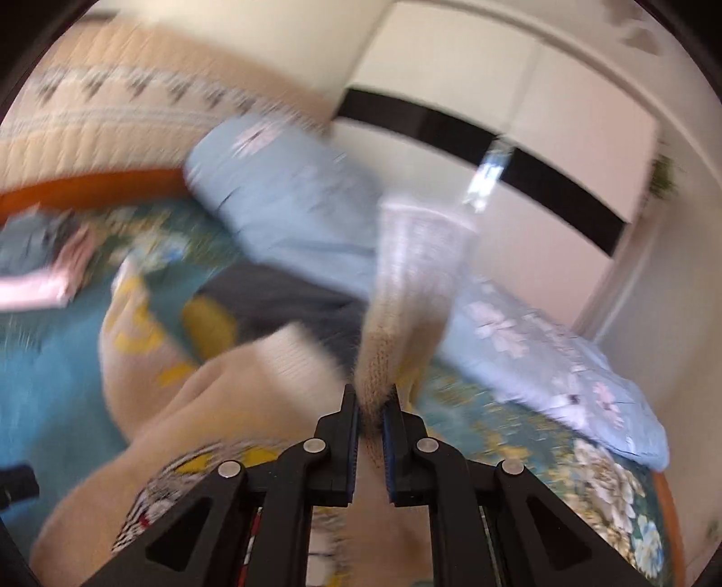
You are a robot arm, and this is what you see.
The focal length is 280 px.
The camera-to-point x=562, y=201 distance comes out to 47 in.
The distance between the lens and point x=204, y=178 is 26 in.
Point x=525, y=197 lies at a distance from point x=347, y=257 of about 50 in.
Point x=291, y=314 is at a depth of 13 in.
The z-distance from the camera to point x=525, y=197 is 51 in.
